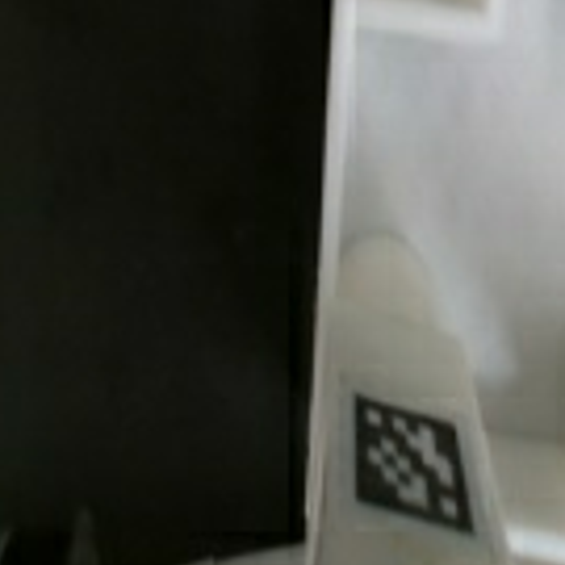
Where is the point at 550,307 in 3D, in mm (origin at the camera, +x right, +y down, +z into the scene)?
(72, 4, 173)

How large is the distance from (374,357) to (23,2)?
0.100 metres

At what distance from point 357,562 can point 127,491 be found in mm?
109

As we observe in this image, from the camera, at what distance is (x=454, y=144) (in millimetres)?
166

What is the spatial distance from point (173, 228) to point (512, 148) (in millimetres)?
89

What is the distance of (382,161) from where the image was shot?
0.168 meters

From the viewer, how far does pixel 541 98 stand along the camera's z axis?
6.36 inches

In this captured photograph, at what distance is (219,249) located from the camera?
177mm

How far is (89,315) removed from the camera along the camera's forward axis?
0.604ft

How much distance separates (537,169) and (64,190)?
12.3 cm

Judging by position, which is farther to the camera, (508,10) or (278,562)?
(278,562)

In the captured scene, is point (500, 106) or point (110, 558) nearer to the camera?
point (500, 106)

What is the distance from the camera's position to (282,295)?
17.9 centimetres

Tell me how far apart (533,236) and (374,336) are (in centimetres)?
5.5

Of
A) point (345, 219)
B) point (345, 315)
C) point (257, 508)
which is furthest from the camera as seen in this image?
point (257, 508)

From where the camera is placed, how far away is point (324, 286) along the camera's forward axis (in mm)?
149

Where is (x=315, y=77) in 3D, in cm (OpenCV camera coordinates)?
(0.8, -2.9, 16.5)

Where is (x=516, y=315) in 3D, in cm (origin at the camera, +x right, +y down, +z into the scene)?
(6.3, 0.5, 17.5)

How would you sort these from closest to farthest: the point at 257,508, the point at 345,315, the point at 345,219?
the point at 345,315 → the point at 345,219 → the point at 257,508

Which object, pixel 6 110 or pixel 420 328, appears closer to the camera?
pixel 420 328

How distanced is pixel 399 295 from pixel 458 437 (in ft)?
0.121

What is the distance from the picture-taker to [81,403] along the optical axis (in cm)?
19.0

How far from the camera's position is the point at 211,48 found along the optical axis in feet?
0.543
